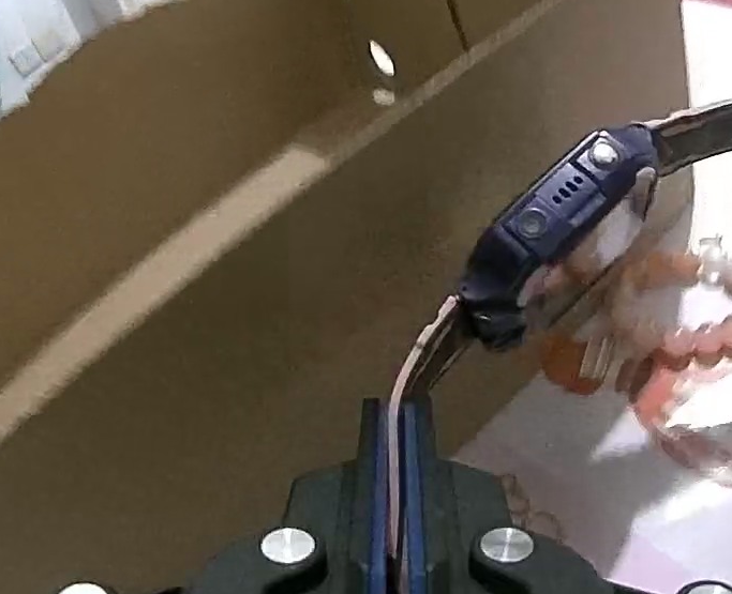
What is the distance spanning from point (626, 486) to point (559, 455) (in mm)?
21

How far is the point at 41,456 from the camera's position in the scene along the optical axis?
9.7cm

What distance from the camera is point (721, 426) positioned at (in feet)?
0.503

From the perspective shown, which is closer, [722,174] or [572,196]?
[572,196]

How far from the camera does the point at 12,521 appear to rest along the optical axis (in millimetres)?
100

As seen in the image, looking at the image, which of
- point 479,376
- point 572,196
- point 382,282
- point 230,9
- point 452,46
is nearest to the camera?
point 572,196

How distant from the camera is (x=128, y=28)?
0.892ft

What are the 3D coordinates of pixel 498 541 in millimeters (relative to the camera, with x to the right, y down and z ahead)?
(16, 30, 77)

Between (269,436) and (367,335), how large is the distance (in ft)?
0.092

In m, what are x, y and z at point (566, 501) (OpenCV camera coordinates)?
(0.051, 0.054, 0.160)

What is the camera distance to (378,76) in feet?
1.064

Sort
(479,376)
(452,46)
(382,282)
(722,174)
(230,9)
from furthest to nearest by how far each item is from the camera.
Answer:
1. (230,9)
2. (452,46)
3. (722,174)
4. (479,376)
5. (382,282)

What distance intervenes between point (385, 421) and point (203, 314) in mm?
34

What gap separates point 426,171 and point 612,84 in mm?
63

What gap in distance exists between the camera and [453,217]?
0.132 m

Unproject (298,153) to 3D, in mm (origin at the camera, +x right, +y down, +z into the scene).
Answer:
(-35, -74, 335)

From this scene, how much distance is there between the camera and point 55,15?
173.1 cm

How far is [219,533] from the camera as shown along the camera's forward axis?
0.133 meters

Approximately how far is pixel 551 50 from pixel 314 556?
0.353ft

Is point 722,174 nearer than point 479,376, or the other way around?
point 479,376

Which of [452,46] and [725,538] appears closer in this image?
[725,538]

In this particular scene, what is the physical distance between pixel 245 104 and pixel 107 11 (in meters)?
1.745

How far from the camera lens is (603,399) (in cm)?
17.5
